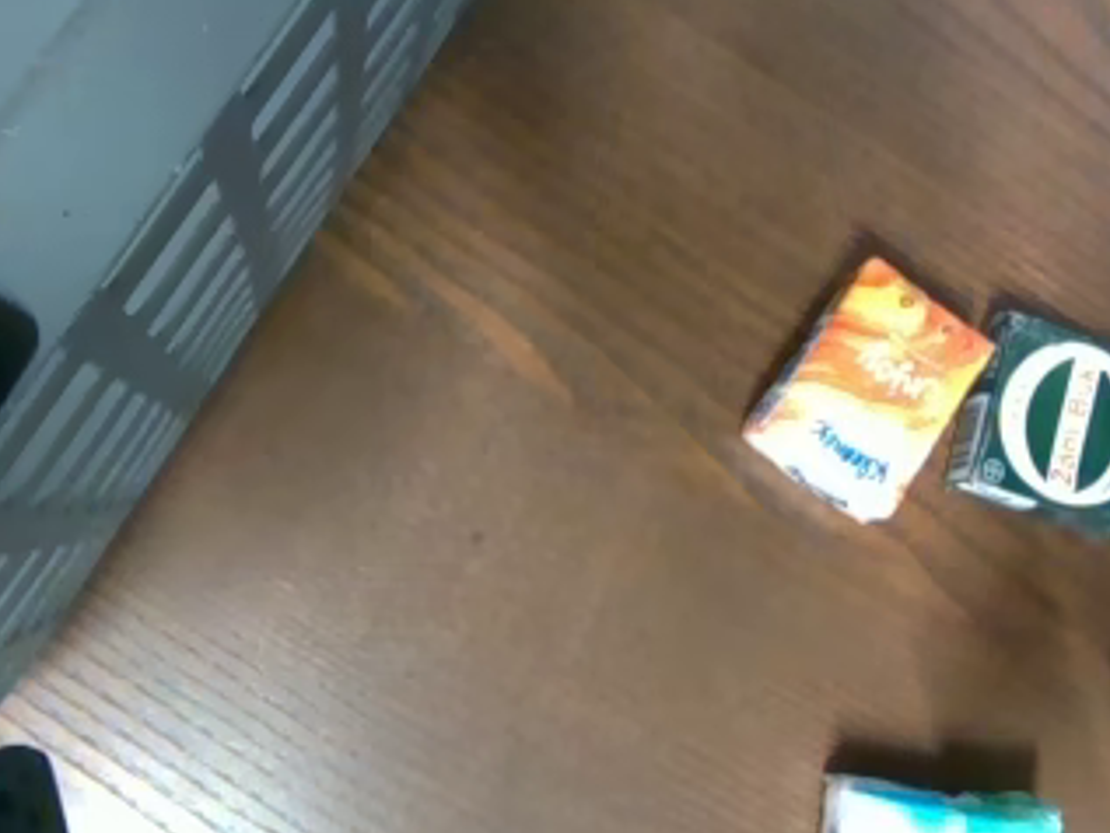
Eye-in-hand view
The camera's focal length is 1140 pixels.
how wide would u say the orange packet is Approx. 5.3 cm.
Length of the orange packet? Approx. 7.4 cm.
